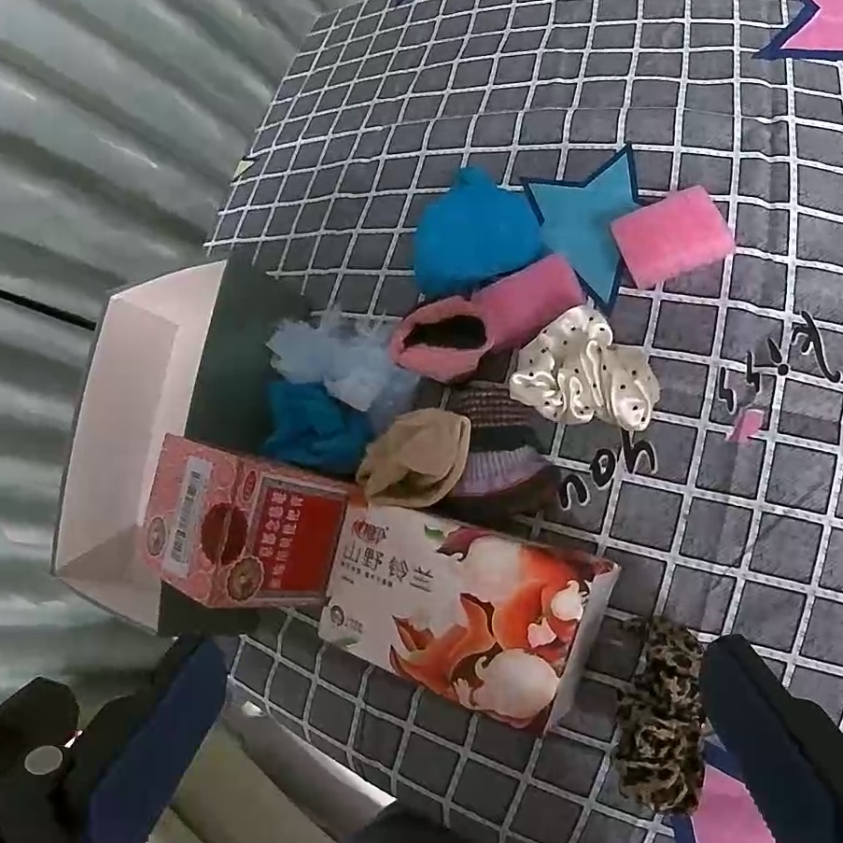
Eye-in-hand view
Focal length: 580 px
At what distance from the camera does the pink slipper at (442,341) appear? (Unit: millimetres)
Roughly 338 mm.

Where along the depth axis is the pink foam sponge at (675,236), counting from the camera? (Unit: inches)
12.3 in from the camera.

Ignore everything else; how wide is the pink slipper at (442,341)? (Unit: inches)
The pink slipper at (442,341): about 2.0 in.

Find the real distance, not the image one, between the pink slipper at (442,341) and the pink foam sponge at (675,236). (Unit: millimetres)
158 mm or so.

